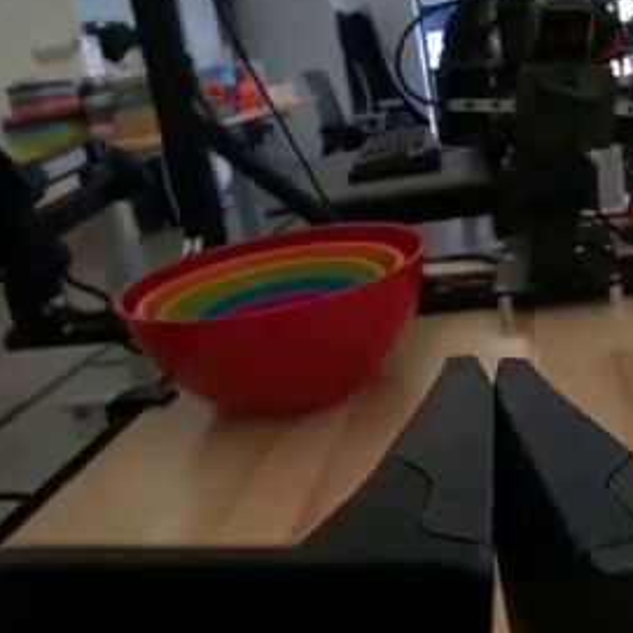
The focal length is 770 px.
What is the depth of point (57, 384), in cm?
294.5
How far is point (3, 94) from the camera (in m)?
2.106
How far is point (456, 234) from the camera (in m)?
1.110
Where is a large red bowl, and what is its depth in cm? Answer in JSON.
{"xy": [281, 356], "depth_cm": 53.4}
